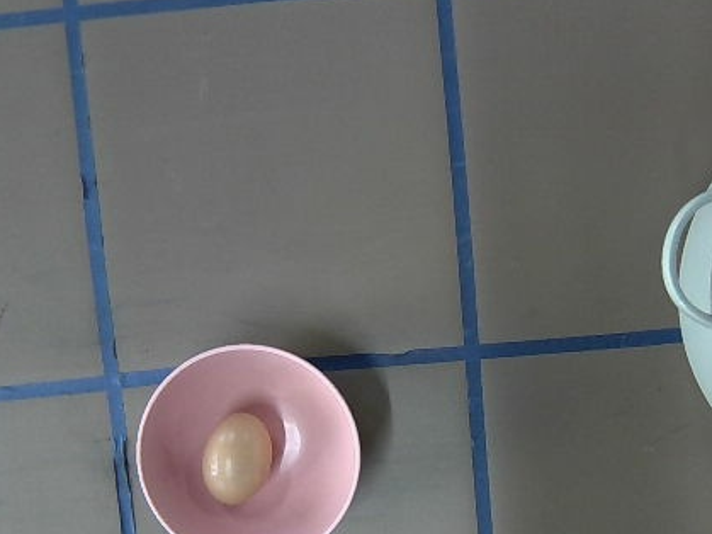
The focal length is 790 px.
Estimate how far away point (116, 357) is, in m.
0.524
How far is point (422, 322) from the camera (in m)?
0.516
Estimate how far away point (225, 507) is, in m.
0.509
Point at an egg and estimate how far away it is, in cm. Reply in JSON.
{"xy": [237, 458], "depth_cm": 49.0}
